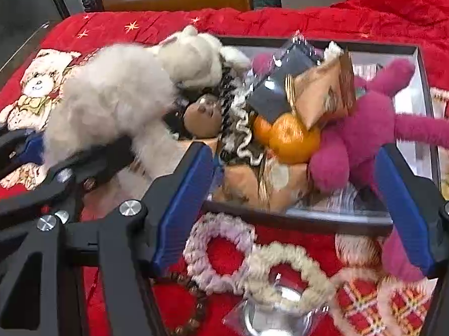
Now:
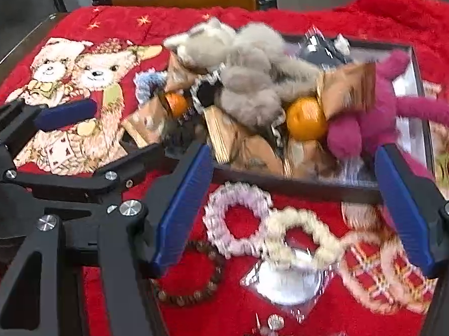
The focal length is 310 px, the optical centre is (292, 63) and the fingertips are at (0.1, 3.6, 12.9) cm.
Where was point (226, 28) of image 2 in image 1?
[204, 35]
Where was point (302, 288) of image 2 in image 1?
[288, 328]
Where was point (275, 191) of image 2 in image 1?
[260, 224]
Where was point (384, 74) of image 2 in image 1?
[384, 85]
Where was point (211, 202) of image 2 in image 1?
[193, 233]
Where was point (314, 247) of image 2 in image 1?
[302, 285]
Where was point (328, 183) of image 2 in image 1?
[319, 216]
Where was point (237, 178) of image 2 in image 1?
[218, 208]
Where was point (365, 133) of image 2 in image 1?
[355, 160]
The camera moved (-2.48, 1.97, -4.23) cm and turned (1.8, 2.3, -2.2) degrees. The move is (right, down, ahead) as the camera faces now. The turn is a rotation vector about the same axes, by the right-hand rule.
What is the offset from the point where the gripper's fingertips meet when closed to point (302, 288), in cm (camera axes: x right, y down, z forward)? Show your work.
Same point in image 1: (288, 328)
Lens distortion: too large to triangulate
Depth by eye: about 20.2 cm
Right of the camera: about 0.8 cm
Down from the camera: about 18.1 cm
Offset = (right, down, depth) - fingertips = (0.8, 18.1, 20.2) - (0.1, 3.6, 12.9) = (0.7, 14.5, 7.3) cm
Between the fingers? no
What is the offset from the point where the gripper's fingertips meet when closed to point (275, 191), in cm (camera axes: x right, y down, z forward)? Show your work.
Same point in image 1: (260, 224)
Lens distortion: too large to triangulate
Depth by eye: about 26.6 cm
Right of the camera: about -1.5 cm
Down from the camera: about 11.7 cm
Offset = (right, down, depth) - fingertips = (-1.5, 11.7, 26.6) - (0.1, 3.6, 12.9) = (-1.6, 8.1, 13.7) cm
Between the fingers? no
